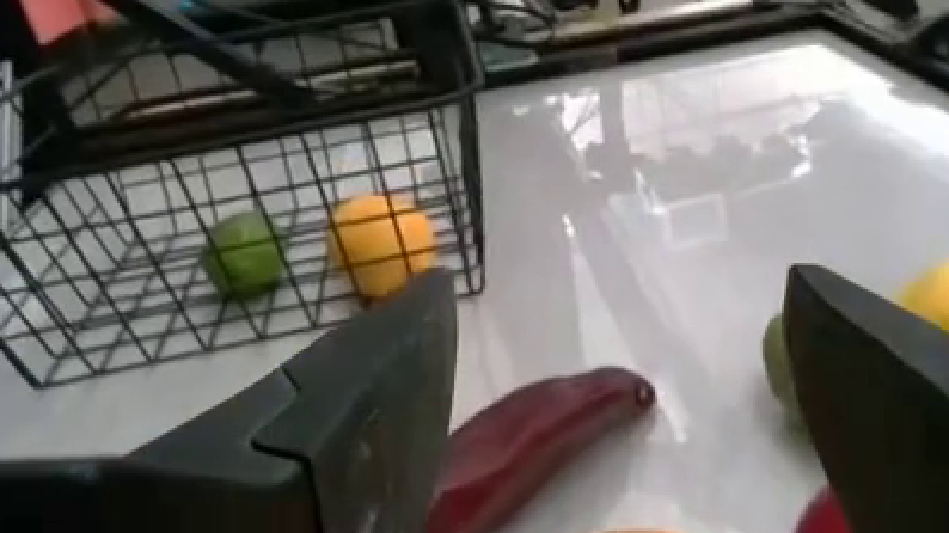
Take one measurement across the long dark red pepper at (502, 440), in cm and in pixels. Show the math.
True span ≈ 3.5 cm
Endpoints: (481, 412), (541, 489)
Apparent span = √((541 − 481)² + (489 − 412)²) = 98 px
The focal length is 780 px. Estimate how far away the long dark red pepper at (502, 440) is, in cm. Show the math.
Distance from the camera = focal length × true span / apparent span = 780 × 3.5 / 98 = 27.9 cm
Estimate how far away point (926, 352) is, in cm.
7.7
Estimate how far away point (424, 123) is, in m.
0.673
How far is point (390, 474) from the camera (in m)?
0.077
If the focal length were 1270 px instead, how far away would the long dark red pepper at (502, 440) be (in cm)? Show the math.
Distance from the camera = focal length × true span / apparent span = 1270 × 3.5 / 98 = 45.4 cm
